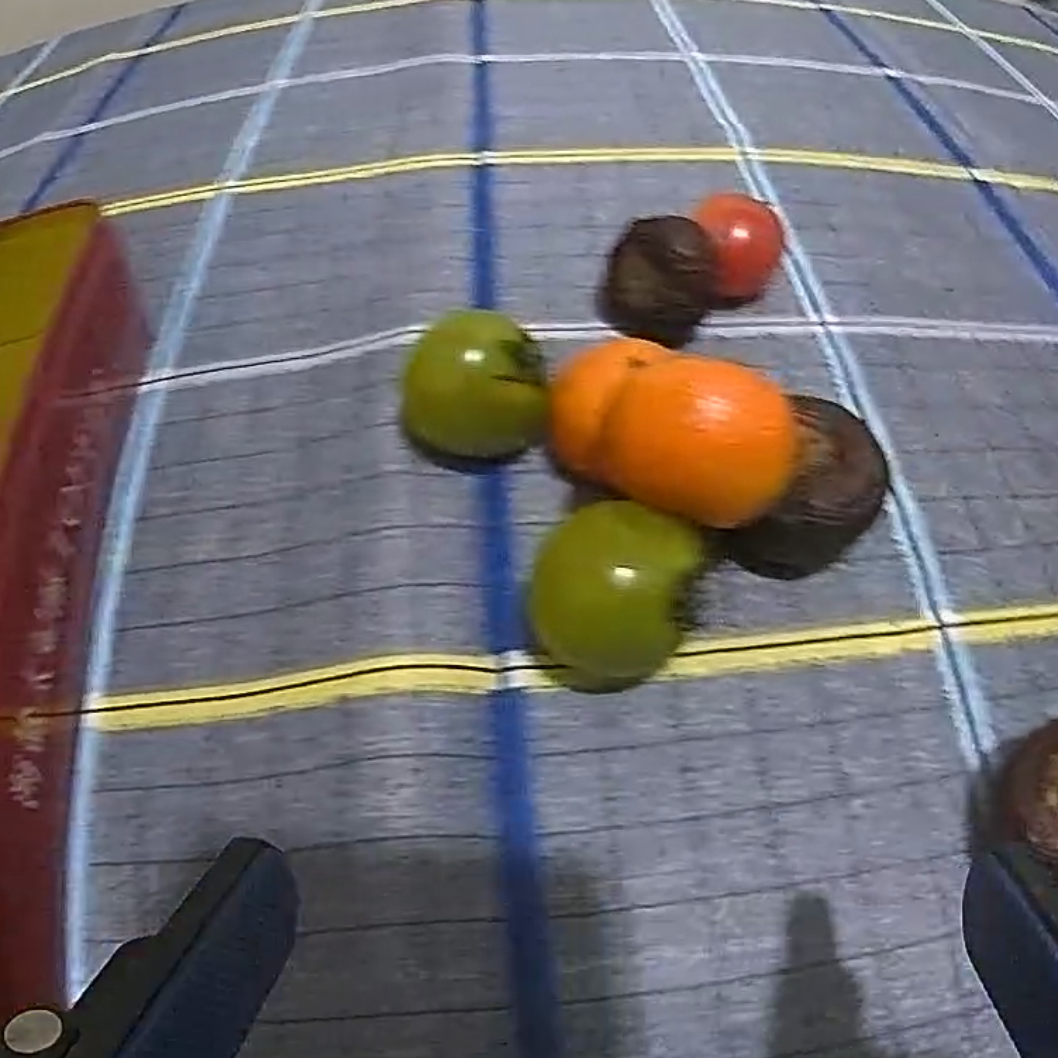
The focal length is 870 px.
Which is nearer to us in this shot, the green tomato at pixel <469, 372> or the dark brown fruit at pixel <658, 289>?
The green tomato.

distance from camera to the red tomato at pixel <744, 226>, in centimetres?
23.7 centimetres.

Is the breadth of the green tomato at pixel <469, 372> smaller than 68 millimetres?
Yes.

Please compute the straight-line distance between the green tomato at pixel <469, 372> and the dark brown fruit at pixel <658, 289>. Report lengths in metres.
0.066 metres.

